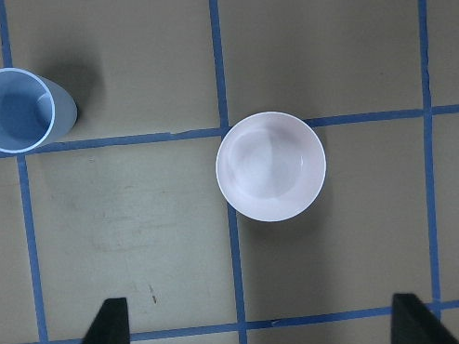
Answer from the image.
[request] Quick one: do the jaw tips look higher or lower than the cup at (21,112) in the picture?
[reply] lower
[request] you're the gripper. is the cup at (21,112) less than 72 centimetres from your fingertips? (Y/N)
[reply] Y
